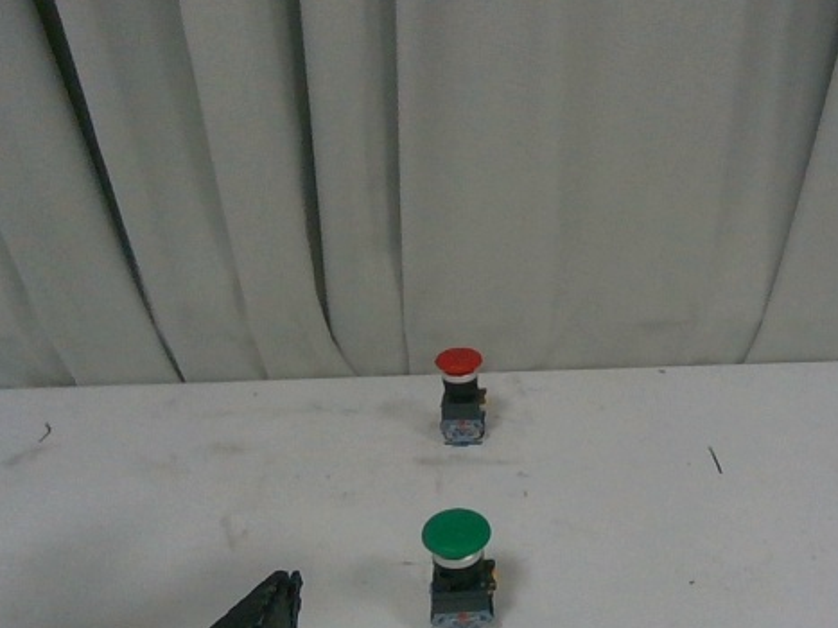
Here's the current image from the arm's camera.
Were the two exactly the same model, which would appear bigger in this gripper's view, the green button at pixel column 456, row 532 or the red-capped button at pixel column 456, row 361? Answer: The green button.
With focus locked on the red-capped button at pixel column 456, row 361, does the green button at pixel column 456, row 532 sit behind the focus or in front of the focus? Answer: In front of the focus.
